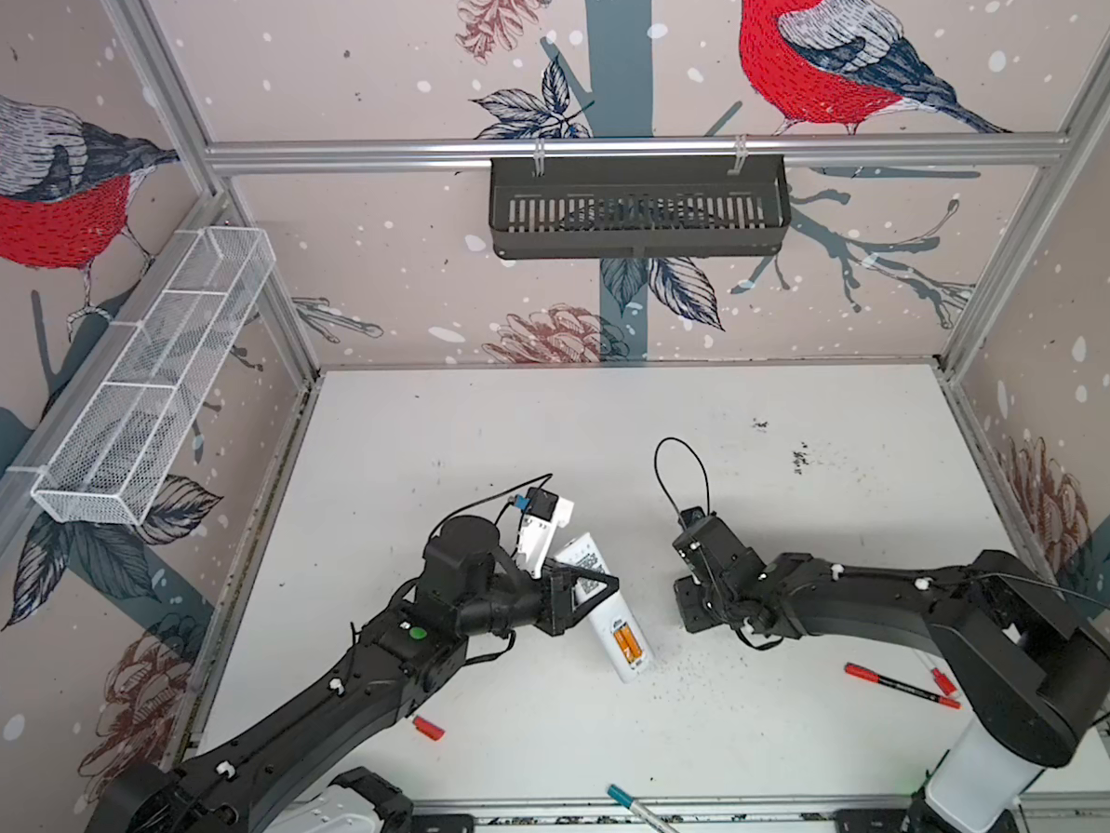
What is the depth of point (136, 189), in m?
0.863
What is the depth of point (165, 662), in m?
0.891
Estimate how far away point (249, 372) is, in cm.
113.6
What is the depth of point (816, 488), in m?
1.071
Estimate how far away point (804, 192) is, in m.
1.045
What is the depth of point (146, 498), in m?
0.696
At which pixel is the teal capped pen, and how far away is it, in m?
(625, 799), 0.778 m
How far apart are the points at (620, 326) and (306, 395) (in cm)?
60.9
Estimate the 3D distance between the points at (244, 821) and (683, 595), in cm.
53.1
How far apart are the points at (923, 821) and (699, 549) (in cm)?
33.4
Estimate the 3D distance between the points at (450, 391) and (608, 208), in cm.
42.9
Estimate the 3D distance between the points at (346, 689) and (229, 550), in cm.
63.8
